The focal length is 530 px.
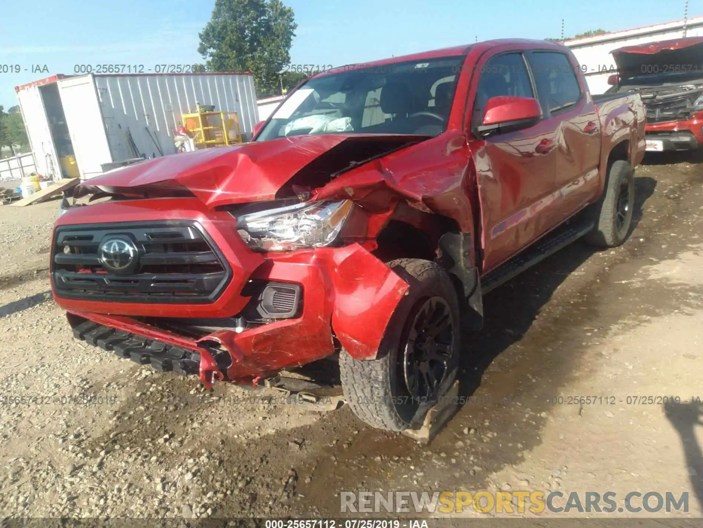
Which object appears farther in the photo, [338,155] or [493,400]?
[493,400]

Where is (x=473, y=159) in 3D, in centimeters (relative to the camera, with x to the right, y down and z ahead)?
(65, -56, 282)

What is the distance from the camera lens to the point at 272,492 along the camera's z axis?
237 cm

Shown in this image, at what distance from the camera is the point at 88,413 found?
3.10m

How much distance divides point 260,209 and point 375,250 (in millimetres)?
559

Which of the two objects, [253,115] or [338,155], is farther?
[253,115]

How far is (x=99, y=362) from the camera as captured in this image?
370cm

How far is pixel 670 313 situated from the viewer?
377 centimetres

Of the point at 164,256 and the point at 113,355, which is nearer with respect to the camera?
the point at 164,256

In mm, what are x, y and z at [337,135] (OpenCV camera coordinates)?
(-62, -589, 2420)

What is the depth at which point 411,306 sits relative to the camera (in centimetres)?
233

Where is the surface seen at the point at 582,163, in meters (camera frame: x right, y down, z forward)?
(1.84, -0.80, 4.19)

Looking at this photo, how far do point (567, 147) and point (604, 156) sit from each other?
0.99 metres

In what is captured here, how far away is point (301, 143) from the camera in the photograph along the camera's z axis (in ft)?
7.57

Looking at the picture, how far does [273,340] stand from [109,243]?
0.87 metres

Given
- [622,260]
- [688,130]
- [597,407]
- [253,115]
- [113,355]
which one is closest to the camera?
[597,407]

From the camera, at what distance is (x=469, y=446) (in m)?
2.59

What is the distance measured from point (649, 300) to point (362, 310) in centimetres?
298

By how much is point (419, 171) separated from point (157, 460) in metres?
1.93

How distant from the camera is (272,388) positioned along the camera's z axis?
2885 millimetres

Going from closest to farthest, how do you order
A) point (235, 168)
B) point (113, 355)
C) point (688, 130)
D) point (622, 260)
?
point (235, 168), point (113, 355), point (622, 260), point (688, 130)

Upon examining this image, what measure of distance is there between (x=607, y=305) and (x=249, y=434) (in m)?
2.85

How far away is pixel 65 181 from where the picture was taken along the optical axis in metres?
15.2
